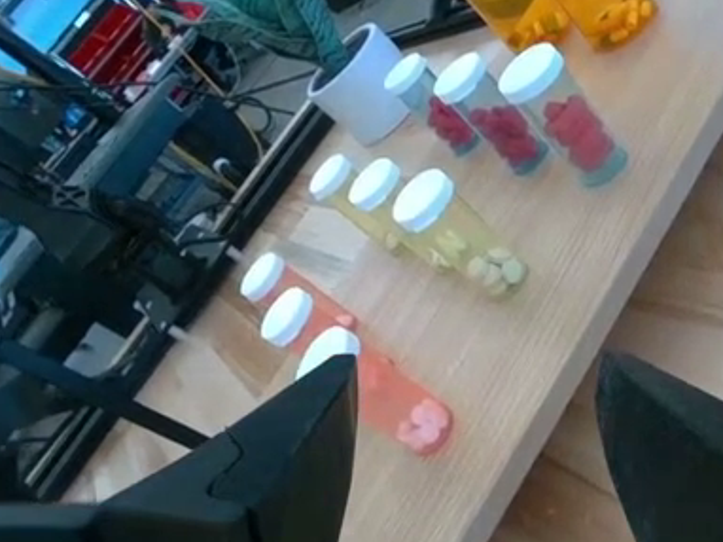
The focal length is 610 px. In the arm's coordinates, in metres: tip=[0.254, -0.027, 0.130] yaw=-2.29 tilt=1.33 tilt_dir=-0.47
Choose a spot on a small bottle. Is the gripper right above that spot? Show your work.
Small bottle: pixel (538, 88)
Spot straight below the gripper: below the image
Gap right in the image ~ 0.015 m
Gap up in the image ~ 0.162 m
Image right, in the arm's axes = (cos(yaw), sin(yaw)) = (cos(-2.29), sin(-2.29)) = (-0.659, -0.752)
Image up, in the arm's axes = (-sin(yaw), cos(yaw)) = (0.752, -0.659)
Move = gap right * image right + gap up * image up = 0.015 * (-0.659, -0.752) + 0.162 * (0.752, -0.659) = (0.112, -0.118) m
Goal = tip + move = (0.254, -0.027) + (0.112, -0.118) = (0.366, -0.145) m
Length of the move = sqrt(0.112**2 + (-0.118)**2) = 0.163 m
Lined up (within 0.02 m)? 0.163 >= 0.02, so no
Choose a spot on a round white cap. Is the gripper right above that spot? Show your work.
Round white cap: pixel (286, 319)
Spot straight below the gripper: below the image
Gap right in the image ~ -0.119 m
Gap up in the image ~ 0.118 m
Image right, in the arm's axes = (cos(yaw), sin(yaw)) = (cos(-2.29), sin(-2.29)) = (-0.659, -0.752)
Image up, in the arm's axes = (-sin(yaw), cos(yaw)) = (0.752, -0.659)
Move = gap right * image right + gap up * image up = -0.119 * (-0.659, -0.752) + 0.118 * (0.752, -0.659) = (0.167, 0.012) m
Goal = tip + move = (0.254, -0.027) + (0.167, 0.012) = (0.421, -0.015) m
Length of the move = sqrt(0.167**2 + 0.012**2) = 0.167 m
Lined up (within 0.02 m)? 0.167 >= 0.02, so no
